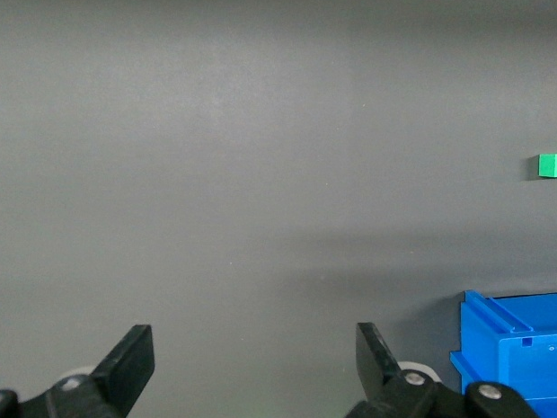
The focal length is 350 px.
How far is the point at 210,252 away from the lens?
1.955 feet

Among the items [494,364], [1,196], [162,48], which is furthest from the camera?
[1,196]

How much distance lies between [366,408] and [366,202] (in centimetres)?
50.7

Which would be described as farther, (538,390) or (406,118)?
(538,390)

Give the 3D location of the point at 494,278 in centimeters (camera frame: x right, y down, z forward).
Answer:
(36.7, 11.8, 58.6)

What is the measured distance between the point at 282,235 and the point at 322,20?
1.115ft

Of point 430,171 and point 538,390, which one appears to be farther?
point 538,390

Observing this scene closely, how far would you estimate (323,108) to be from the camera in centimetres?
55.1

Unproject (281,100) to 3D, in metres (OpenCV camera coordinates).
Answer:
(0.005, -0.171, 0.550)

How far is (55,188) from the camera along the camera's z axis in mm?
585

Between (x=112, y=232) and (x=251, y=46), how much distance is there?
384 millimetres

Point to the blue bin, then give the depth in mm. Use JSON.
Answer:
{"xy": [508, 351], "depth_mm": 458}

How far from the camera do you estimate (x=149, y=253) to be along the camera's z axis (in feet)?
1.965

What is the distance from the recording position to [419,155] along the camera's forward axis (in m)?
0.558

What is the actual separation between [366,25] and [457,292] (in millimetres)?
460

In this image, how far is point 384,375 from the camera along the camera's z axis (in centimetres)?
11.2

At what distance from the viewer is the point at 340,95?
54.6cm

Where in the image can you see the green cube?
(551, 165)

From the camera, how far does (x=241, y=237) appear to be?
23.22 inches
